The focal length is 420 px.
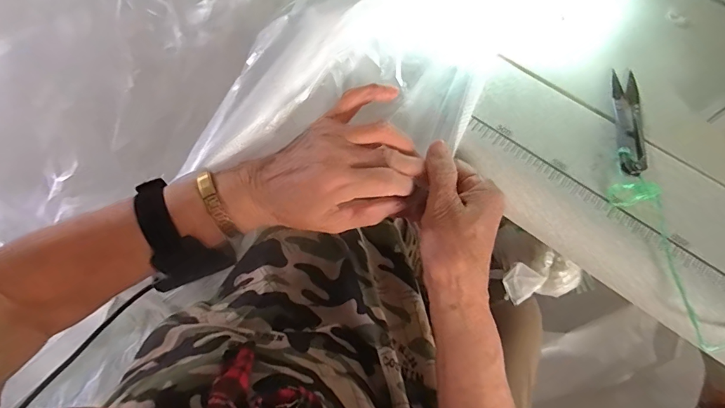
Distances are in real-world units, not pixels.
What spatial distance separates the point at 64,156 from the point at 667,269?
23.26 inches

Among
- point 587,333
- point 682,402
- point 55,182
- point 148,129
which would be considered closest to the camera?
point 148,129

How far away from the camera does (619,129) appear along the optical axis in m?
0.333

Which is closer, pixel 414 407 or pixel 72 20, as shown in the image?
pixel 414 407

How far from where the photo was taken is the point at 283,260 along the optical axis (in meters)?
0.480

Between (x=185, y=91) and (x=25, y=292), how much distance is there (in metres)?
0.221

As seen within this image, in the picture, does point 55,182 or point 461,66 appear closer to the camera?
point 461,66

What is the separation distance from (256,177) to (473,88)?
7.54 inches

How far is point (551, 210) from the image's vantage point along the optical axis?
12.52 inches

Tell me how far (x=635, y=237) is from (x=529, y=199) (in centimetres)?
7.7

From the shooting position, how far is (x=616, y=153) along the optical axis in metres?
0.326

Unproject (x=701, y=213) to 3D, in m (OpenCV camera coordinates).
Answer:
(0.256, 0.007, 0.314)

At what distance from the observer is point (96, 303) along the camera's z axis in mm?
309

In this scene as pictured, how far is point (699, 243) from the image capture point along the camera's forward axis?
0.304 m

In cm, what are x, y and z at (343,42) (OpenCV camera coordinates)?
(-1.4, -12.3, 31.8)

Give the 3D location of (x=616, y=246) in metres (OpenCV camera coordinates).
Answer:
(0.187, 0.031, 0.307)

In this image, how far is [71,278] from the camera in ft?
0.946

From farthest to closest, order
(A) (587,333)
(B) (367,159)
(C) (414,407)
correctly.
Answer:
(A) (587,333)
(C) (414,407)
(B) (367,159)

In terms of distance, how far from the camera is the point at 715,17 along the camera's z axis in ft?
1.222

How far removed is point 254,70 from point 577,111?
0.263 metres

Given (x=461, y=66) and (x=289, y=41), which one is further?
(x=461, y=66)

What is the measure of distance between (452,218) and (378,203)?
5.6 cm

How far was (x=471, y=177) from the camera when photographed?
0.308 m
